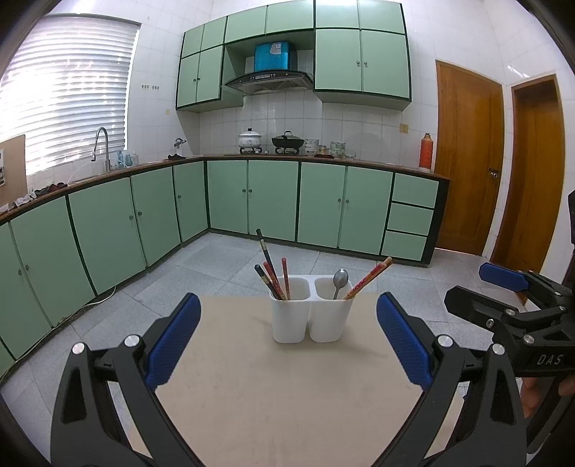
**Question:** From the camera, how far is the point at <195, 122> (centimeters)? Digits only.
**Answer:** 233.8

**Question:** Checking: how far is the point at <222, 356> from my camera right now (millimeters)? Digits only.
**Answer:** 368

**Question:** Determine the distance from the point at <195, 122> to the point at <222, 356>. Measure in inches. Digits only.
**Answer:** 109.2

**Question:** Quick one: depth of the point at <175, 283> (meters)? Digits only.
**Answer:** 1.376

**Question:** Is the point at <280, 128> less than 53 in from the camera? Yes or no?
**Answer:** No.

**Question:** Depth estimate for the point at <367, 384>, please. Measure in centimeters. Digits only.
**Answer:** 31.1

